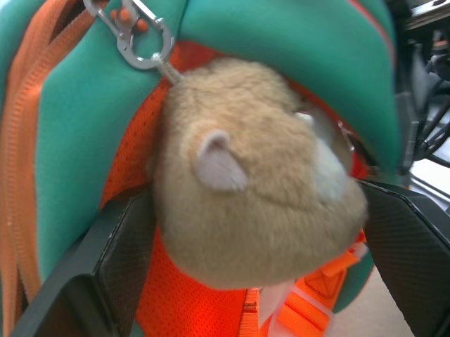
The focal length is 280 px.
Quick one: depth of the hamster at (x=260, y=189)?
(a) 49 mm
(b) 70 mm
b
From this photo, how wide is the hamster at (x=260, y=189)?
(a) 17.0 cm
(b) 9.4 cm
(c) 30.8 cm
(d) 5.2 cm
d
